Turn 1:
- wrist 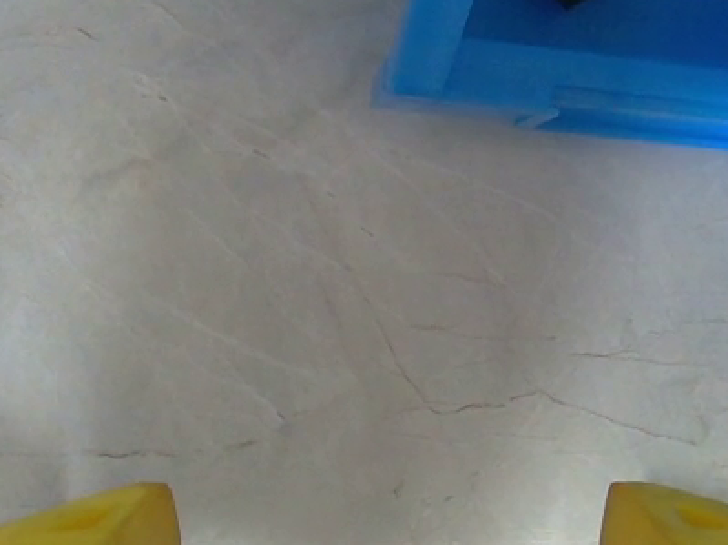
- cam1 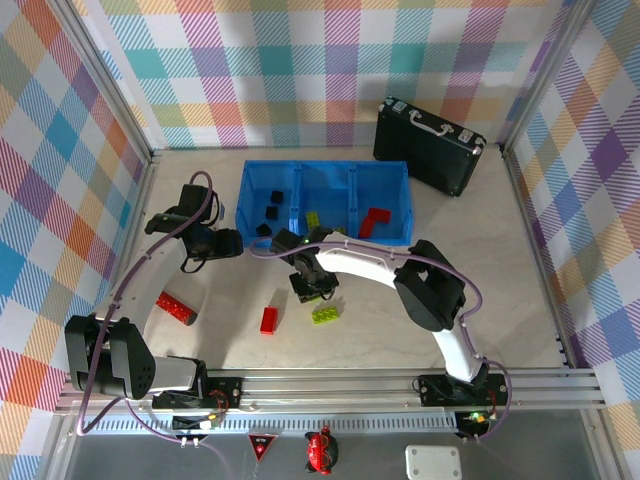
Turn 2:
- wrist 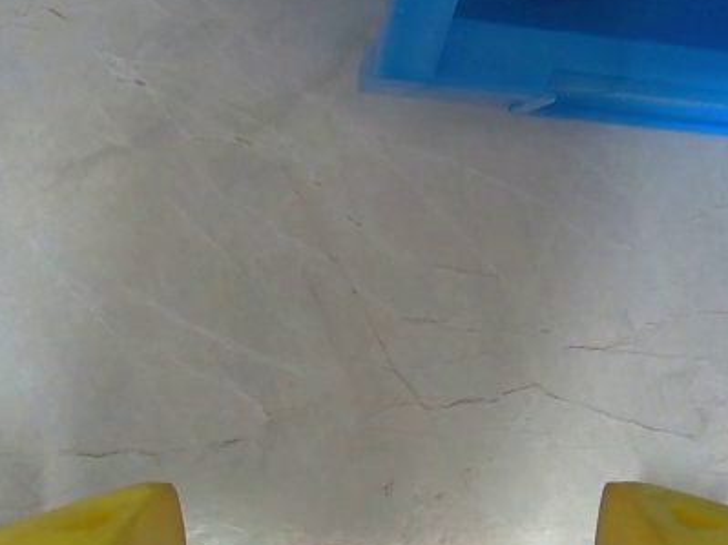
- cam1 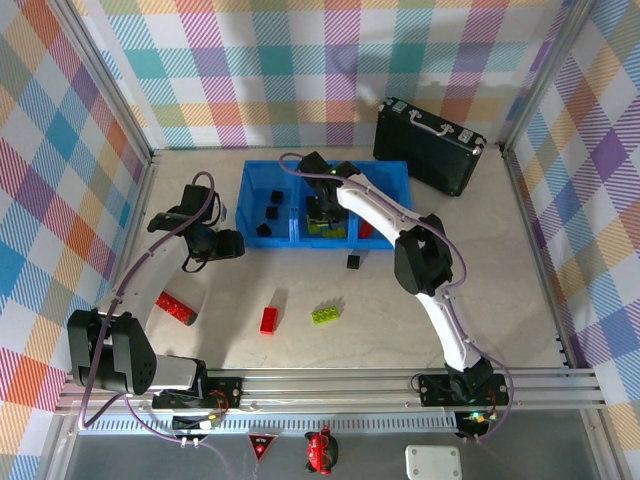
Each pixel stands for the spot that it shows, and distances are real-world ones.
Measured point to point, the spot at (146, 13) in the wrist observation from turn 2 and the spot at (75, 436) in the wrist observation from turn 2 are 0.12m apart.
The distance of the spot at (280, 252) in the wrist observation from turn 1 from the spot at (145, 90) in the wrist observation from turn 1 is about 0.06m.
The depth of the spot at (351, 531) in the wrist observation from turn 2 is 0.22m.
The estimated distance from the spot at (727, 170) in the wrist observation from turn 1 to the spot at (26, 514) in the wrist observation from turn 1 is 0.24m.
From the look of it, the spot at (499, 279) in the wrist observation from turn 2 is 0.22m from the camera.
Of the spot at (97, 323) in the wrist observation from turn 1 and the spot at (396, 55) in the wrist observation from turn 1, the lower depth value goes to the spot at (396, 55) in the wrist observation from turn 1.
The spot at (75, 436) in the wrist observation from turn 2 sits 0.21m from the camera.
